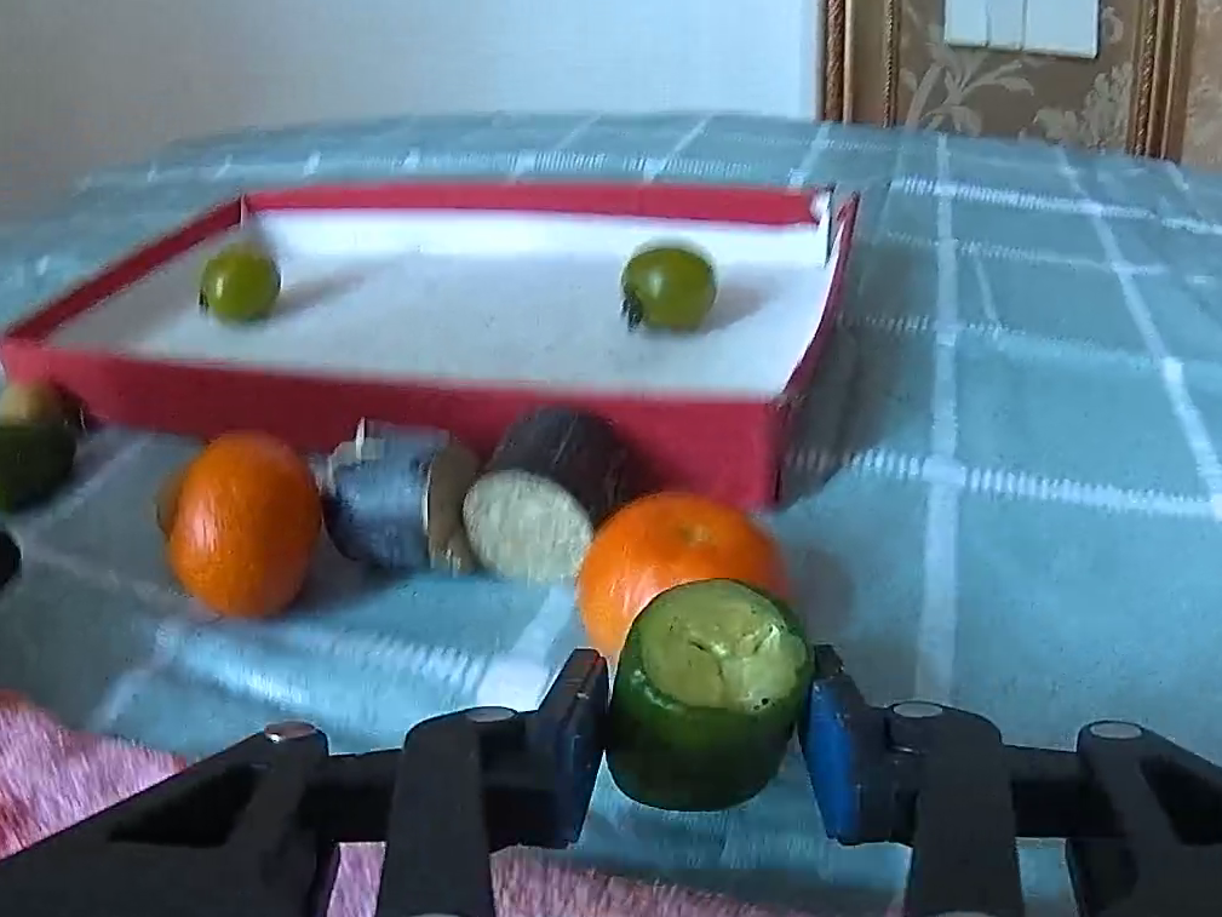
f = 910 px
Q: Placing cropped thumbnails of the tangerine at (241, 542) and the green cut fruit at (712, 672) side by side in their original left-to-right order, which would be at the left end, the tangerine at (241, 542) or the green cut fruit at (712, 672)?
A: the tangerine
Q: In a depth map coloured red for near and blue for far, would the green tomato at (665, 279) be redder than the green cut fruit at (712, 672)?
A: no
Q: Is this statement false or true: the tangerine at (241, 542) is not to the left of the green tomato at (665, 279)?
A: false
Q: Scanning this photo from bottom to top, which do you reach first, the green cut fruit at (712, 672) or the green tomato at (665, 279)?
A: the green cut fruit
